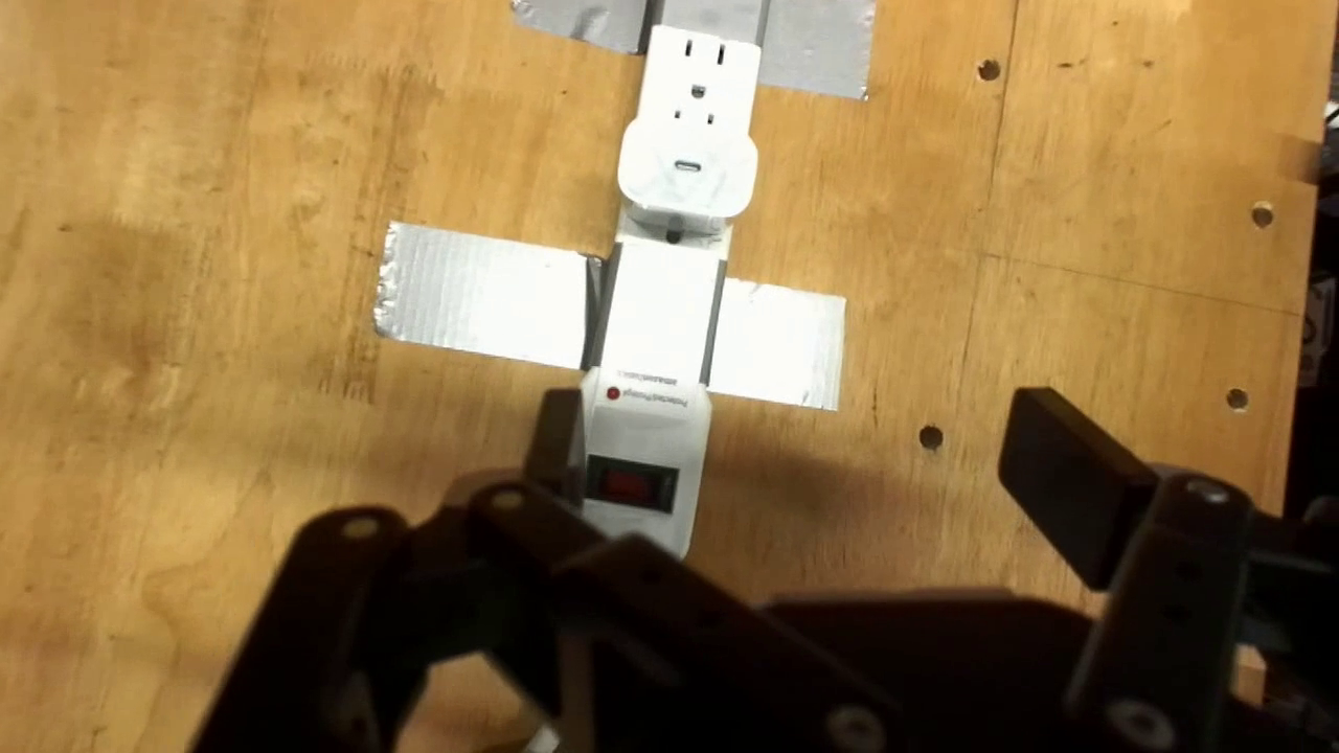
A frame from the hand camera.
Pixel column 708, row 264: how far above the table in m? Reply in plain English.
It's 0.029 m up.
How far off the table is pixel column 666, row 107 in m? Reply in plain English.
It's 0.029 m up.
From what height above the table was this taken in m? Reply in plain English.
The camera is at 0.314 m.
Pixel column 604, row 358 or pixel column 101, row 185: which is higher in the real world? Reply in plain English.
Pixel column 604, row 358 is higher.
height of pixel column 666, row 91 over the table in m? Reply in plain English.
It's 0.028 m up.
